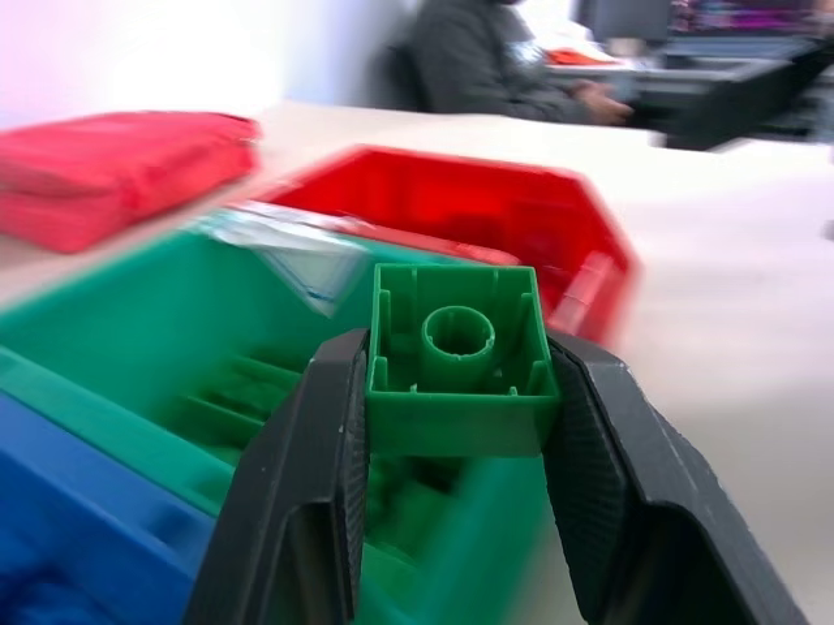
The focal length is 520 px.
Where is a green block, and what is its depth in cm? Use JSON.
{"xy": [461, 383], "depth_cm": 9.6}
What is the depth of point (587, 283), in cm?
23.4
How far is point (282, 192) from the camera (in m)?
0.266
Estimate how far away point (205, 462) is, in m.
0.113
